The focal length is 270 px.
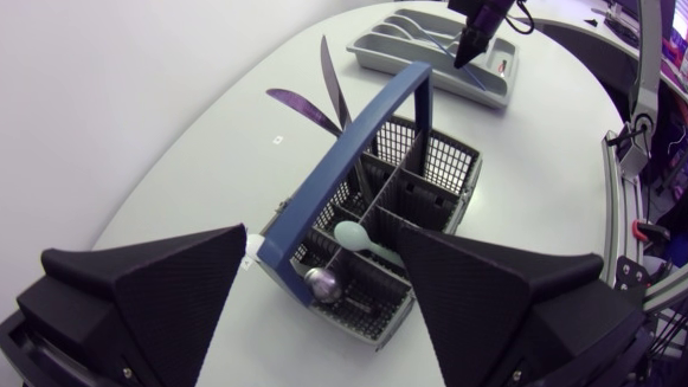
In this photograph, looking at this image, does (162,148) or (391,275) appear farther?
(162,148)

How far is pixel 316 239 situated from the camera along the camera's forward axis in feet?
0.872

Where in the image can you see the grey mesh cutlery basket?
(423, 174)

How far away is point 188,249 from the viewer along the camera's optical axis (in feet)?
0.210

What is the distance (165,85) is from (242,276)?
461 mm

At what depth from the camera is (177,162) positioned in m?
0.498

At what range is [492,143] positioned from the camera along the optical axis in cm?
40.3

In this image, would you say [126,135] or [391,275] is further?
[126,135]

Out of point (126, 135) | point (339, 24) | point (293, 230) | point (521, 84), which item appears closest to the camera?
point (293, 230)

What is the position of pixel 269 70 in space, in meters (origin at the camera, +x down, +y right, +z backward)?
(-0.319, -0.191, -0.625)

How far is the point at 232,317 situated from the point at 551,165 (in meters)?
0.553

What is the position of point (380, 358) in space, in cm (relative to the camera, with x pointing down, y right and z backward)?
(19.5, 4.6, -27.3)

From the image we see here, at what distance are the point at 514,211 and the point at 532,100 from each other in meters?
0.284

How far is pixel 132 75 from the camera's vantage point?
388 mm

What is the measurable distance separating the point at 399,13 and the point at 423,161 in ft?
1.800

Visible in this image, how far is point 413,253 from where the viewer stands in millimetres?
96

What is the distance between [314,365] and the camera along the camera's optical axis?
0.910ft

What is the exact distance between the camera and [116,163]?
17.08 inches
